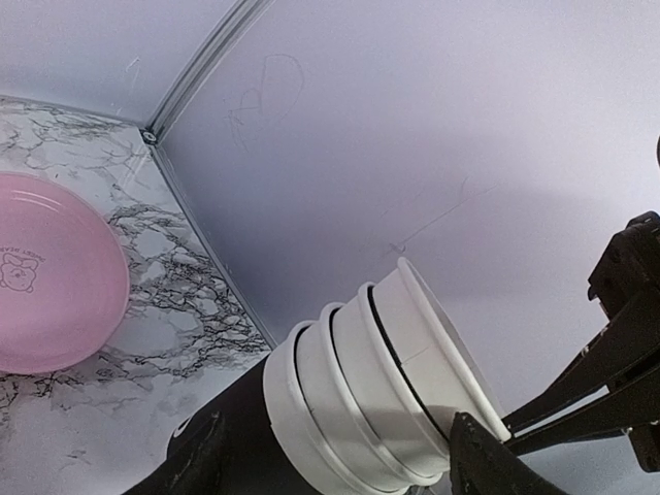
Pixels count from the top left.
Find the distance between point (416, 212) and the camera.
~396 millimeters

Estimate the true distance between point (522, 75) and point (232, 361).
~454 millimeters

Distance from camera to point (307, 279): does it exceed 1000 millimeters?
no

Which of these two is further from the camera: point (442, 92), point (102, 270)?
point (442, 92)

Can you measure point (102, 270) to point (416, 212)?
~338 millimeters

Estimate how far from the lens point (531, 324) is.
~347 millimeters

Along the viewing direction, how far away is point (232, 361)?
~337 millimeters

Distance of point (522, 75) from camera < 200 millimeters?
no

